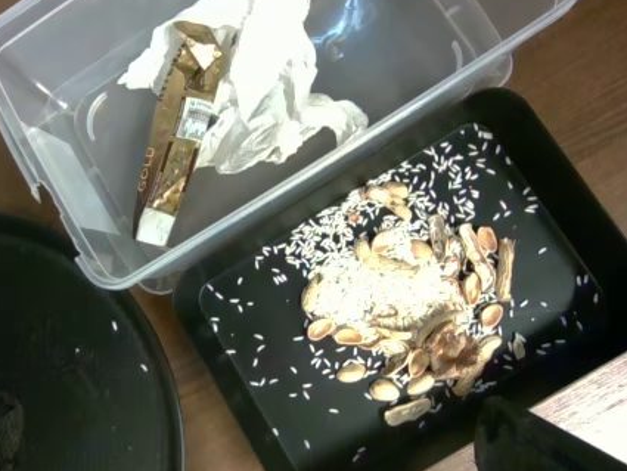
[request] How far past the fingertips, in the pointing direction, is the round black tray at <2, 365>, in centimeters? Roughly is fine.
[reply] 23
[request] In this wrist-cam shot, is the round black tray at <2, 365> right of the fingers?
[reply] no
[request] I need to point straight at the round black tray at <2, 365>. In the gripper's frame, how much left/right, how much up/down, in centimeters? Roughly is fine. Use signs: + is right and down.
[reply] [-19, 17]
